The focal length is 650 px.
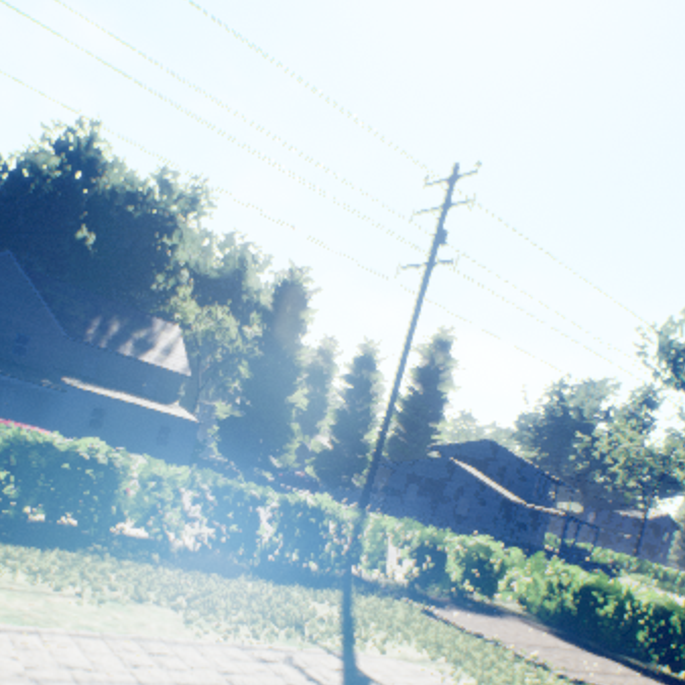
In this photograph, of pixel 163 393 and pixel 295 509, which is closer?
pixel 295 509

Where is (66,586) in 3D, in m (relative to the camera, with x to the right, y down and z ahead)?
(-3.85, 3.39, 8.26)

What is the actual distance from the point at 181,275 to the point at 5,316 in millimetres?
21933

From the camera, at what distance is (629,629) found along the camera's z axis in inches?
644

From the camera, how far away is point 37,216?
197ft

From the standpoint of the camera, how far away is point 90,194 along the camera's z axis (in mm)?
60253

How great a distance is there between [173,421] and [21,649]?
4129cm

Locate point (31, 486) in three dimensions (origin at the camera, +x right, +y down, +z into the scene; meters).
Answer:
(-5.70, 2.64, 11.07)

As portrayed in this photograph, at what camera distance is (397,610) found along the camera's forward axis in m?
13.5

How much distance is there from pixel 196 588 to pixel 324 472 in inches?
2077

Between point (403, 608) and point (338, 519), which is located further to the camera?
point (338, 519)

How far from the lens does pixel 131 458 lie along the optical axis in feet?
40.6

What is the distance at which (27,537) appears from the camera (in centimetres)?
1033

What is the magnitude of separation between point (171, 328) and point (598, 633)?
45.5 meters

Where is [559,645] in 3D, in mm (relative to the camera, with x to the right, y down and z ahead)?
(5237, 7414, 15511)

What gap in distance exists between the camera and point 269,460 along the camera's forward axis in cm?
4385

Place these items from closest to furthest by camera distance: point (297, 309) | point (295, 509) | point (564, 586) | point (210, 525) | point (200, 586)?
point (200, 586) < point (210, 525) < point (295, 509) < point (564, 586) < point (297, 309)

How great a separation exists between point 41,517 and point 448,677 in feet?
27.3

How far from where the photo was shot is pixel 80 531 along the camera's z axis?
1203cm

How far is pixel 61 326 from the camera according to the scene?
45.4 meters

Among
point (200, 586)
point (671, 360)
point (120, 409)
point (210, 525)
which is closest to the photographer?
point (200, 586)

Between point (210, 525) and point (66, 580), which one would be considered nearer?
point (66, 580)

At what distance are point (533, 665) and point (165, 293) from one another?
53.6 metres
